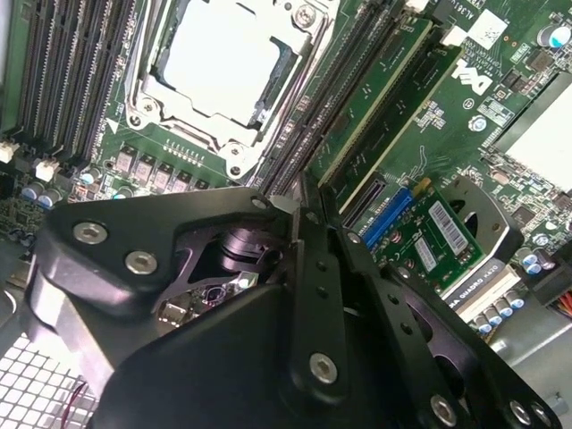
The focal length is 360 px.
Q: dist the CPU socket at (222,63) to the spot at (326,273)?
A: Around 4.3 in
Q: Which is more close to camera, the spot at (313,235) or the CPU socket at (222,63)?
A: The spot at (313,235)
Q: camera to the spot at (221,149) distance pls
A: Around 7.1 in
Q: Kindly provide the distance between the spot at (313,235) and the spot at (45,147).
A: Around 6.0 in
